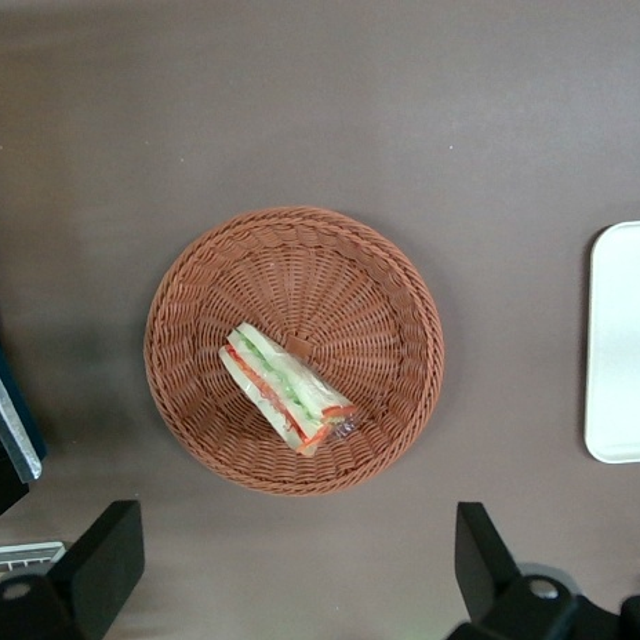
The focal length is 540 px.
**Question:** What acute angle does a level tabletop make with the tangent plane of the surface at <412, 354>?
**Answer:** 59°

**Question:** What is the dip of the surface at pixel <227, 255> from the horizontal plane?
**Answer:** 56°

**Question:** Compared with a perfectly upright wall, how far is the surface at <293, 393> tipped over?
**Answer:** 43°

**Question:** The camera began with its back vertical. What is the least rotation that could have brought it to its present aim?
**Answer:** 78°

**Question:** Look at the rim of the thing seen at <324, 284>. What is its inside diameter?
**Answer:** 11 inches

